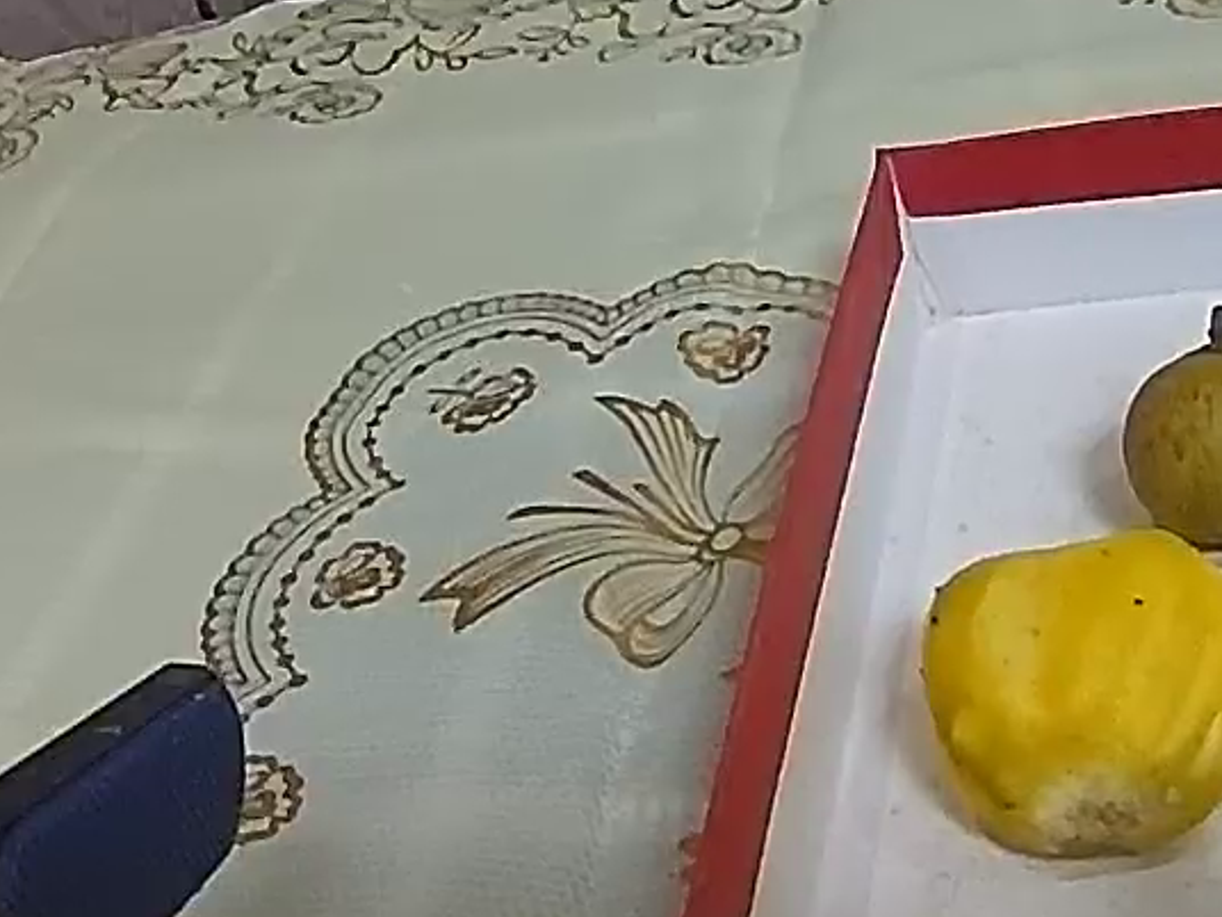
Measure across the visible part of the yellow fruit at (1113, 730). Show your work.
Real size ≈ 4.0 cm
Opposite edges: (1077, 543), (1138, 859)
Size in the image = √((1138 - 1077)² + (859 - 543)²) = 322 px
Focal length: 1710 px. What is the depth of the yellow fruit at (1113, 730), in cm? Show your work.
Distance from the camera = focal length × real size / size in the image = 1710 × 4.0 / 322 = 21.2 cm
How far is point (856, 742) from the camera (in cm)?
22.7
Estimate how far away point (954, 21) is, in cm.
43.6
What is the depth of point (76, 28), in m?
0.763
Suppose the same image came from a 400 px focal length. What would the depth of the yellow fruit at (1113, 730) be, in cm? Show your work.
Distance from the camera = focal length × real size / size in the image = 400 × 4.0 / 322 = 5.0 cm
